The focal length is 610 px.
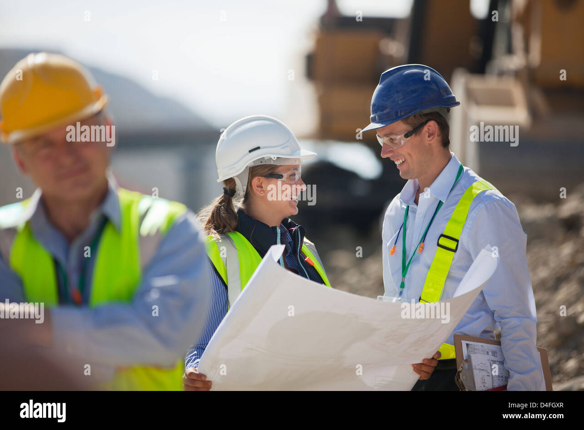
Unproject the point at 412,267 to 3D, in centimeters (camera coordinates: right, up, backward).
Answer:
(56, -24, -284)

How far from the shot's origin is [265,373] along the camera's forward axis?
85.8 inches

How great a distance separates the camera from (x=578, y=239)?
759 cm

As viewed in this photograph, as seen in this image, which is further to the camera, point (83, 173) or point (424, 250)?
point (424, 250)

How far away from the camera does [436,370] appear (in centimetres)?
266

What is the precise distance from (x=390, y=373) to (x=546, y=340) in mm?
3576

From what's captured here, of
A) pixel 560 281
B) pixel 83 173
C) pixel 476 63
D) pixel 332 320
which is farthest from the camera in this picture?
pixel 476 63

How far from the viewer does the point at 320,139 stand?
12.2 metres

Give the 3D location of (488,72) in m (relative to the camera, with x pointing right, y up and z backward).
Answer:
(4.03, 2.91, -12.51)

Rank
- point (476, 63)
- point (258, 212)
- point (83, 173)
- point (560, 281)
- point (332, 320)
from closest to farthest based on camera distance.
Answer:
point (83, 173) → point (332, 320) → point (258, 212) → point (560, 281) → point (476, 63)

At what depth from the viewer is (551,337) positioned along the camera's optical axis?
538 cm

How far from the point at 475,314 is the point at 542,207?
24.1 ft

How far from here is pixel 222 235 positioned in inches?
110

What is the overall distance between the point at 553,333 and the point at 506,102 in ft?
18.6

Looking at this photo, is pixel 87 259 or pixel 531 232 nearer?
pixel 87 259

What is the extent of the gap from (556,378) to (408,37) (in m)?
8.56

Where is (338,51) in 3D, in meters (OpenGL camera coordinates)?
(0.96, 3.34, -12.54)

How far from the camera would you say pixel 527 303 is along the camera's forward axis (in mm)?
2585

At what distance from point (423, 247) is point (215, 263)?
95 cm

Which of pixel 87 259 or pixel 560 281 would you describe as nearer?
pixel 87 259

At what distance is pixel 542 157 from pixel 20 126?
927cm

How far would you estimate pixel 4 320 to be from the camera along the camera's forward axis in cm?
156

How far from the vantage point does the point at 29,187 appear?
16.0m
